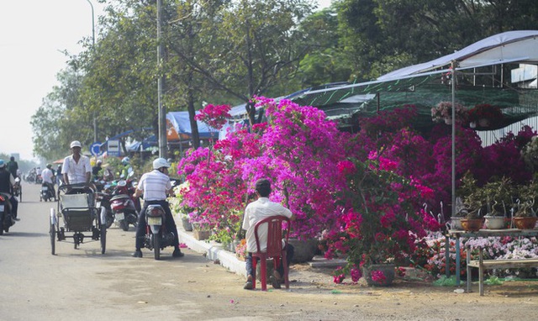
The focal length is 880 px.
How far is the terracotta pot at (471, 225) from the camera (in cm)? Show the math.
Endpoints: (460, 224), (482, 223)
True span ~ 25.9 cm
Span in the image = sqrt((482 - 460)**2 + (224 - 223)**2) = 22 px
Depth = focal length * true span / span in the image = 880 * 25.9 / 22 = 1036.0 cm
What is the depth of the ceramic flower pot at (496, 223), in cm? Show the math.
Endpoints: (484, 222), (505, 222)
True span ~ 26.3 cm
Span in the image = 505 - 484 = 21 px
Depth = focal length * true span / span in the image = 880 * 26.3 / 21 = 1102.1 cm
